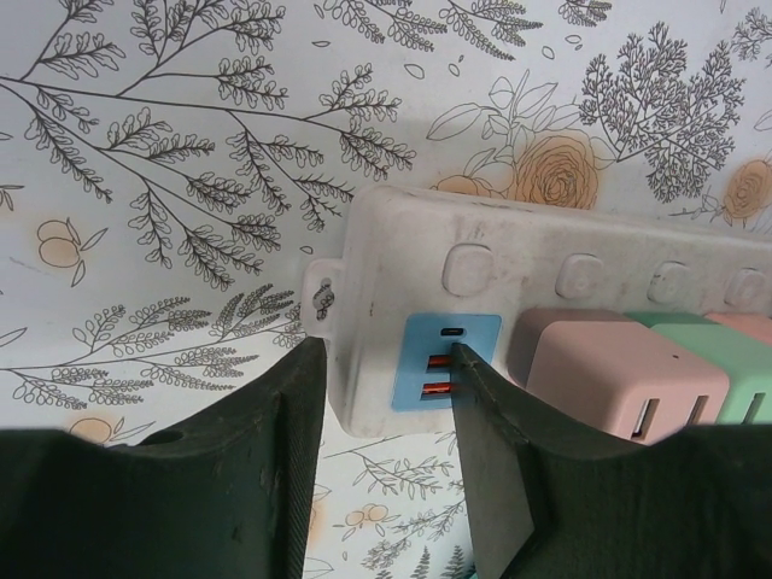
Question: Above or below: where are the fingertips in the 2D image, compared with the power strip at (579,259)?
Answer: below

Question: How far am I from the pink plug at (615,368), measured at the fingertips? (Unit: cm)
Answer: 6.6

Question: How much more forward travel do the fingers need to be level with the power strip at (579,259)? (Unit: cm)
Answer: 2.2

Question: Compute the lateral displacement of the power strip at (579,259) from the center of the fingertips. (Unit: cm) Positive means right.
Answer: 6.1

